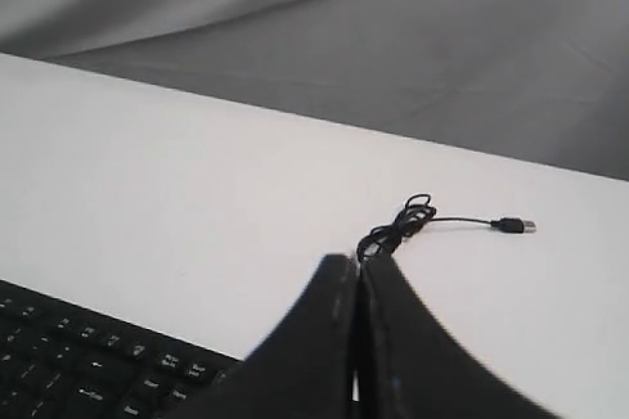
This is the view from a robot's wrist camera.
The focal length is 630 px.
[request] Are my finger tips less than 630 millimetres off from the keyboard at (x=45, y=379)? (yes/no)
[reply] Yes
